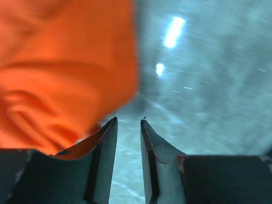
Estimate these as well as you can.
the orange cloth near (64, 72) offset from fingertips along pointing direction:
2 centimetres
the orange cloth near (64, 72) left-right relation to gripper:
Left
